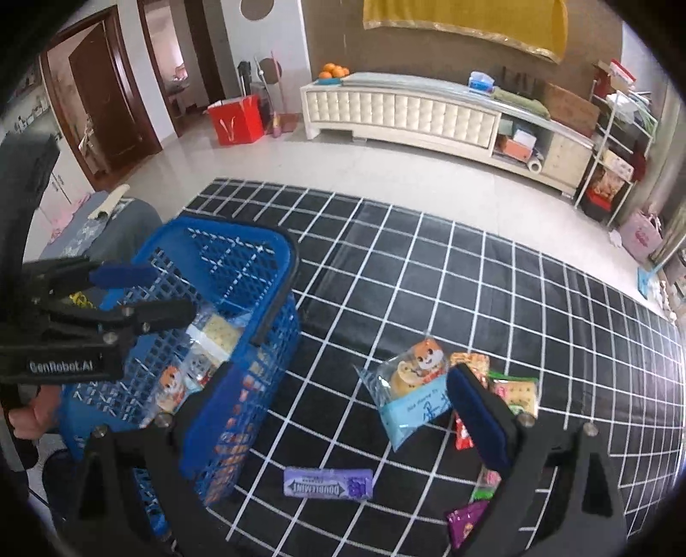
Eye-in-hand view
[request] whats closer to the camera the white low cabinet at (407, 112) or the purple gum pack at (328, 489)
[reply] the purple gum pack
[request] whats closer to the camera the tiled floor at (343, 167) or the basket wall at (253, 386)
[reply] the basket wall
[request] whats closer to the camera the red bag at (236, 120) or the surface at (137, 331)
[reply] the surface at (137, 331)
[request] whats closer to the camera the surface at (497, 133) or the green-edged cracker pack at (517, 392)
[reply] the green-edged cracker pack at (517, 392)
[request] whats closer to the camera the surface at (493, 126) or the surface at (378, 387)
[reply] the surface at (378, 387)
